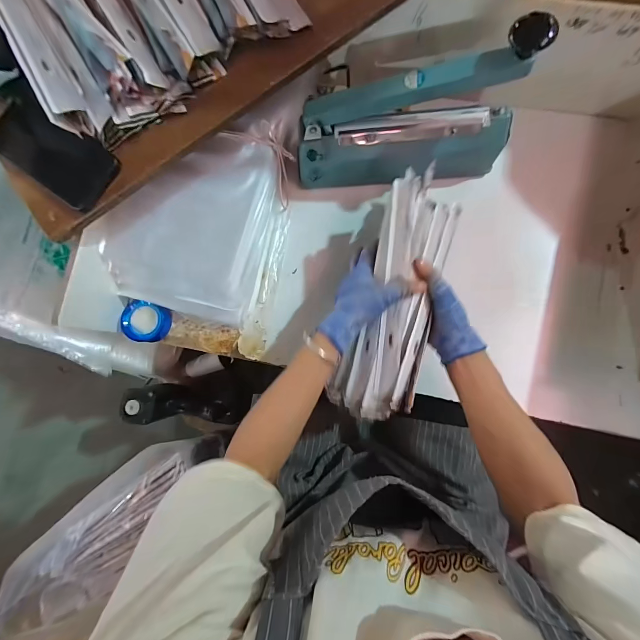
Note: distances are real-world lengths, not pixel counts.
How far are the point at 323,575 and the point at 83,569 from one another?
495mm

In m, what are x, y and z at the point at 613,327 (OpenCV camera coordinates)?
(0.439, 0.011, 0.452)

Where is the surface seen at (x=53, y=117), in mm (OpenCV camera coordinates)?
(-273, -208, 307)

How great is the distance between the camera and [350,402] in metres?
0.38

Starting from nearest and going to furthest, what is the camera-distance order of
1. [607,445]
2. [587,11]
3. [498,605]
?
[498,605] → [587,11] → [607,445]

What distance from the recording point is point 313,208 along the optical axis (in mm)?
507

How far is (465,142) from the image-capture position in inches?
17.57

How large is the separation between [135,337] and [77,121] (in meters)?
0.28

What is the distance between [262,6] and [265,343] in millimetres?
422

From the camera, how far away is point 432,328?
38.8 centimetres

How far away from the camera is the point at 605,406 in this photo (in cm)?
44.2

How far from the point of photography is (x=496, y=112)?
42.2 centimetres

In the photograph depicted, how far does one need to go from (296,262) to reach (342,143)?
0.616 feet

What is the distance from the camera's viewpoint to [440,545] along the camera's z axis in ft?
0.77

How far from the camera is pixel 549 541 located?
25.6 cm

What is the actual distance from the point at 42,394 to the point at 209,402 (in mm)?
576

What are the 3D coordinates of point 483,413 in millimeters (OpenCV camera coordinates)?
(186, 107, 342)

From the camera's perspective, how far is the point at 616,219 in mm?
475

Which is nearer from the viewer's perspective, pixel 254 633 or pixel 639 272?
pixel 254 633

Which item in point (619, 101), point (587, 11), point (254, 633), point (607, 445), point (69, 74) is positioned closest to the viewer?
point (254, 633)

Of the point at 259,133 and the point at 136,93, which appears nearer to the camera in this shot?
the point at 136,93

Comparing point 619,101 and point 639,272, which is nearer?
point 639,272

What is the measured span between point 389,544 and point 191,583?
138 millimetres
